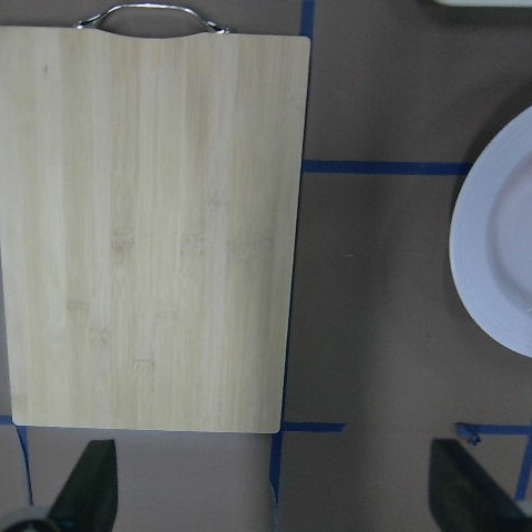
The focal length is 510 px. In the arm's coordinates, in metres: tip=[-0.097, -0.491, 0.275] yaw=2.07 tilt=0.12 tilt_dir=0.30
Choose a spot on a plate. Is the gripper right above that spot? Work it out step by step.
Plate: pixel (515, 259)
Where the gripper would land: (253, 262)
Offset right in the picture ≈ 0.219 m
Offset up in the picture ≈ -0.004 m
Picture right, in the arm's axes = (cos(yaw), sin(yaw)) = (cos(2.07), sin(2.07)) = (-0.479, 0.878)
Picture up, in the arm's axes = (-sin(yaw), cos(yaw)) = (-0.878, -0.479)
Move = offset right × picture right + offset up × picture up = 0.219 × (-0.479, 0.878) + (-0.004) × (-0.878, -0.479) = (-0.101, 0.194) m
New position = tip + move = (-0.097, -0.491) + (-0.101, 0.194) = (-0.198, -0.297) m
Length of the move = √((-0.101)² + 0.194²) = 0.219 m
Lined up (within 0.02 m)? 0.219 ≥ 0.02, so no
